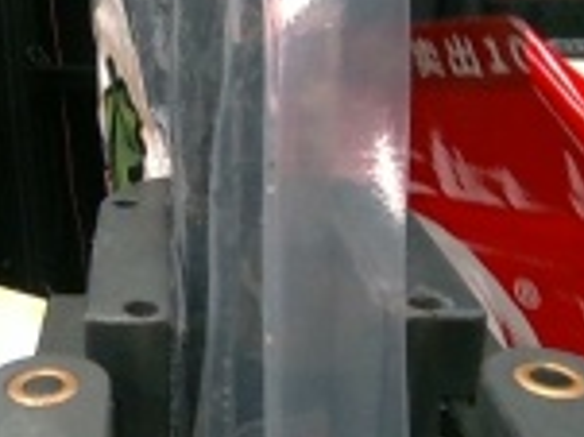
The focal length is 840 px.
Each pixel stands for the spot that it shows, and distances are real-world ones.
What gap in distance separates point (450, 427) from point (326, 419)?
0.047 feet

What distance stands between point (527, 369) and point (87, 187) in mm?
1612

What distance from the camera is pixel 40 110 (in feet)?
5.035

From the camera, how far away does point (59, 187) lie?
1611 mm

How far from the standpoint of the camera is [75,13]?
1476 millimetres

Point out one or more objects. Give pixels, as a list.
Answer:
- red packet (558, 237)

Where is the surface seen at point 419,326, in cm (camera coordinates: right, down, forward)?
(1.2, 1.0, 8.2)

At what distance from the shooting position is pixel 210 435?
7.8cm

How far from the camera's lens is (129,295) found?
8.2 centimetres

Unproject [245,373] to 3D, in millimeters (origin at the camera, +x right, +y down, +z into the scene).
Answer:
(-4, 13, 74)

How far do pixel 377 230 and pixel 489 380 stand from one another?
18mm

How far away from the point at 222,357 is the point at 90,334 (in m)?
0.013

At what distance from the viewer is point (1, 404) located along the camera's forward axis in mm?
67

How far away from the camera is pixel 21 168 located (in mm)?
1519

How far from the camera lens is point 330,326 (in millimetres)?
72
